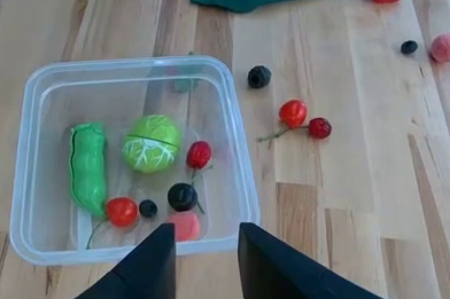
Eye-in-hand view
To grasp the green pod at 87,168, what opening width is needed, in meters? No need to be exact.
0.03 m
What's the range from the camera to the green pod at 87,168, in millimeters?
315 mm
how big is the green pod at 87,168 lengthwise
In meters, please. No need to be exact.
0.08 m
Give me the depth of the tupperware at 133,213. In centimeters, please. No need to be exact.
31 cm
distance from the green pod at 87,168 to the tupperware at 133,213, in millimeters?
54 mm
